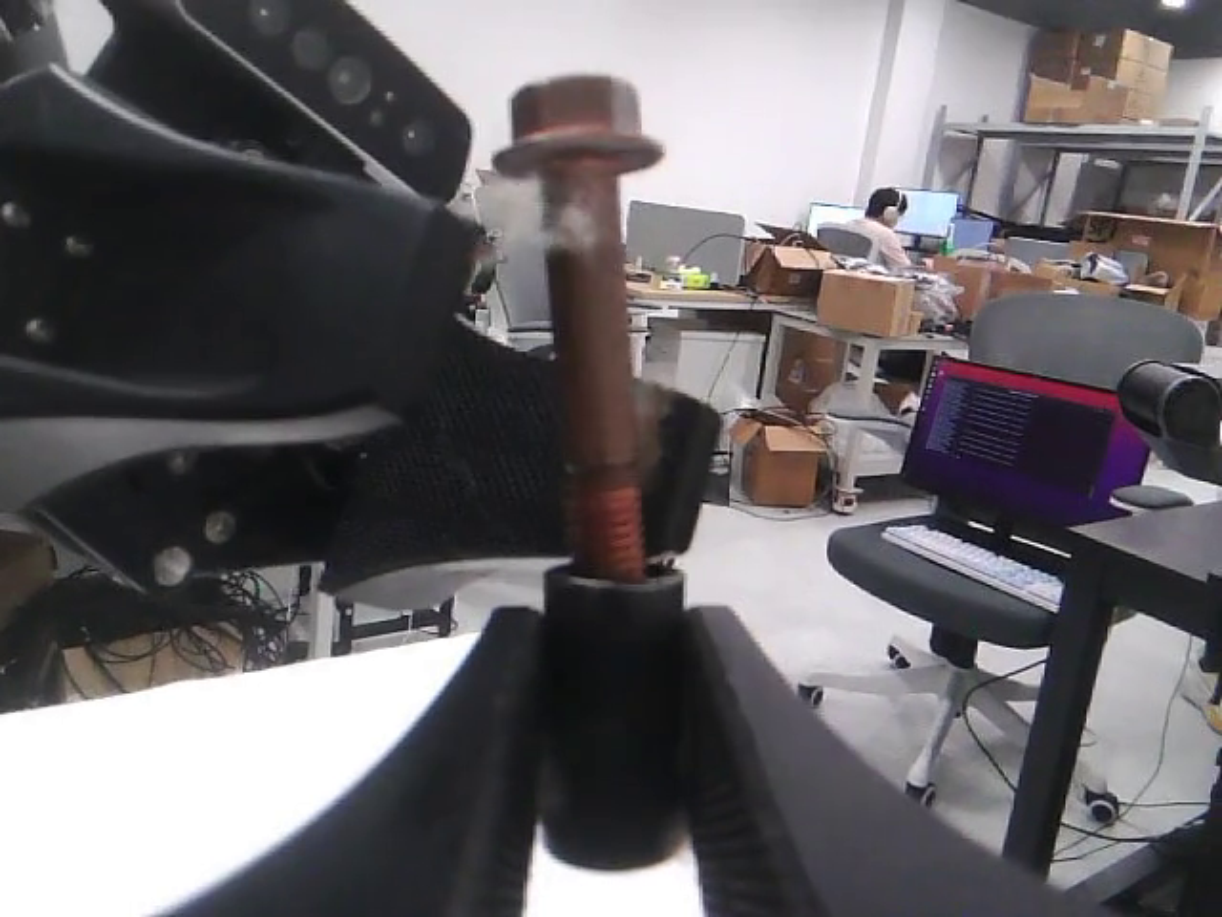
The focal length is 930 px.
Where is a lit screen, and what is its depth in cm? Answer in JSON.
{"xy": [1020, 451], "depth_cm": 186.9}
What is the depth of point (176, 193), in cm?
11.0
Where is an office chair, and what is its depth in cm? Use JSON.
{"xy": [936, 585], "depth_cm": 172.7}
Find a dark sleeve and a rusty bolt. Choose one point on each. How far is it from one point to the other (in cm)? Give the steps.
Dark sleeve: pixel (611, 715), depth ≈ 10.5 cm
Rusty bolt: pixel (583, 325), depth ≈ 10.6 cm
Offset across the image ≈ 4.4 cm
Depth offset = 10.6 - 10.5 = 0.1 cm
Straight-line distance = sqrt(offset across the image^2 + depth offset^2) = sqrt(4.4^2 + 0.1^2) = 4.4 cm
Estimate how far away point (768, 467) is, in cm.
318.9
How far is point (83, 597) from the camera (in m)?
1.850
